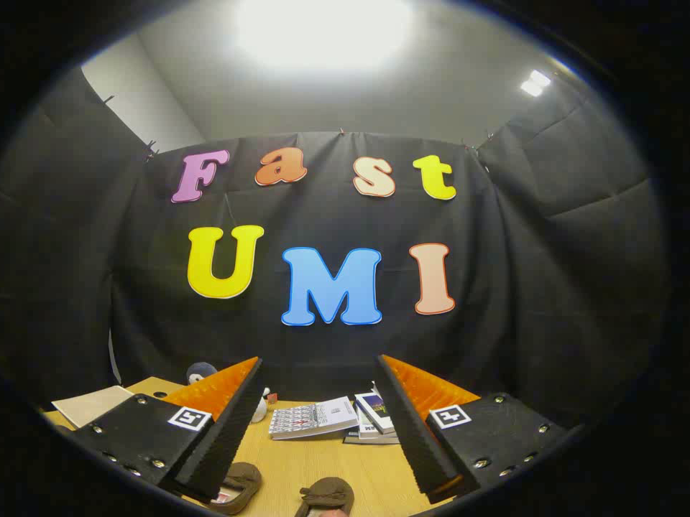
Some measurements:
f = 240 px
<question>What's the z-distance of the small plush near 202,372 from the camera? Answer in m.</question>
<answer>about 0.501 m</answer>
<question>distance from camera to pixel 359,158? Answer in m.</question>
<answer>about 0.976 m</answer>
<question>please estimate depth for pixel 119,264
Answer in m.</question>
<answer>about 0.747 m</answer>
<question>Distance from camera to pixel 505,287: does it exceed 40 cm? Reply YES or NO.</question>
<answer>YES</answer>
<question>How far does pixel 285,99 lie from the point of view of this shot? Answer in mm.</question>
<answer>about 1735 mm</answer>
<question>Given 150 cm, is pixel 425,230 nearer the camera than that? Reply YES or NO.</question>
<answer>YES</answer>
